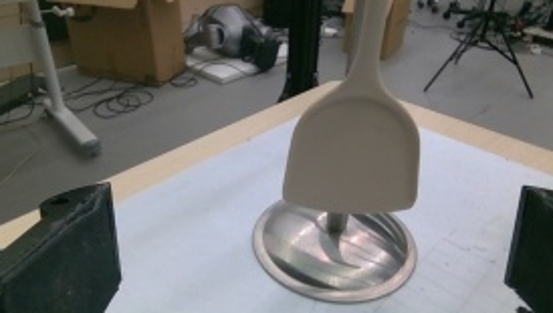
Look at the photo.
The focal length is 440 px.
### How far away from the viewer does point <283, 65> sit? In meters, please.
2.626

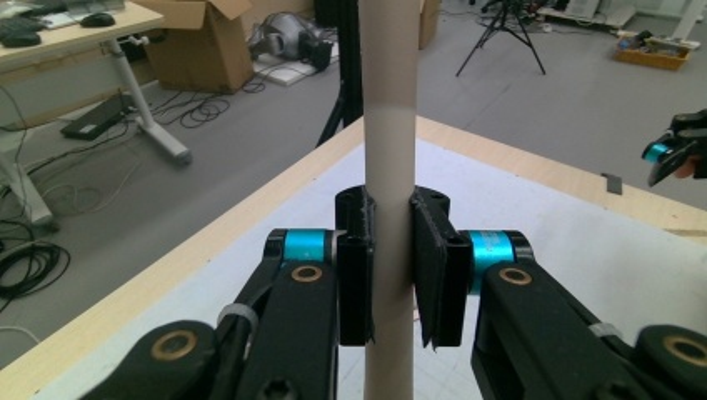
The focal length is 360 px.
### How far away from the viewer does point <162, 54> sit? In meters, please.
2.148

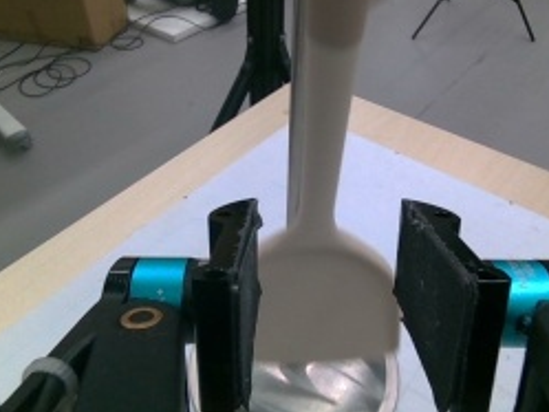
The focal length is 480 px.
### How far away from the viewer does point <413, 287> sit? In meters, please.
0.102

